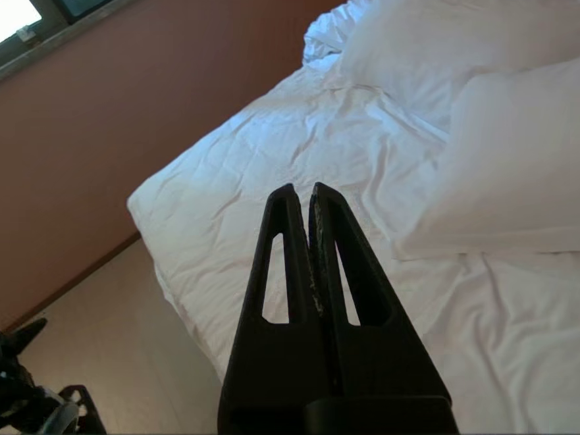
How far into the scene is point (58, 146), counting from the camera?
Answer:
203 cm
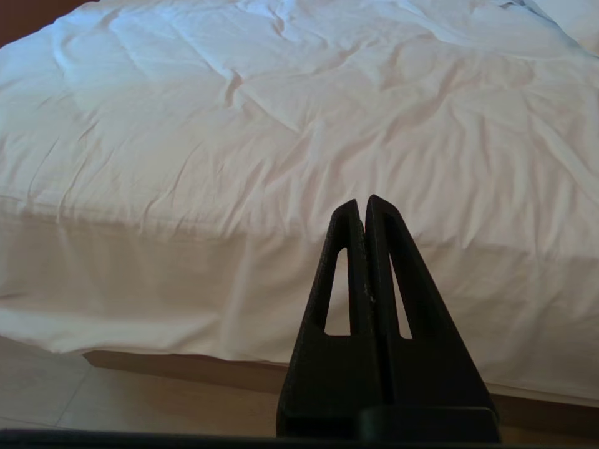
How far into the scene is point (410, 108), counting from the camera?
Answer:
53 cm
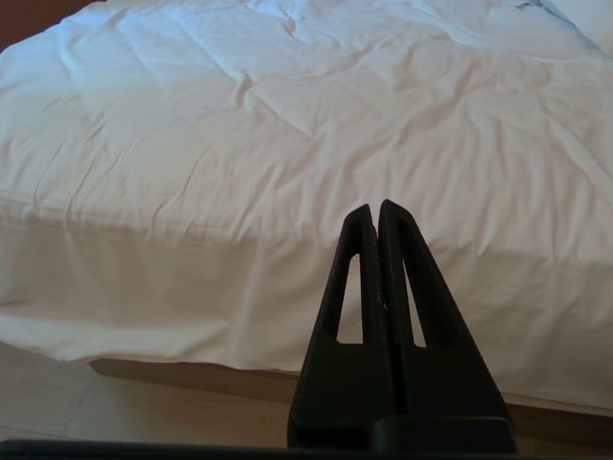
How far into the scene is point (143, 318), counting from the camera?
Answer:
58 cm
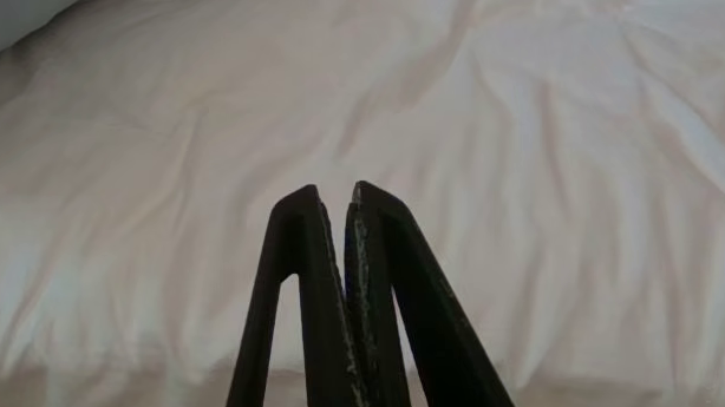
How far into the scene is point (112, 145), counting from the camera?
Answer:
42 cm
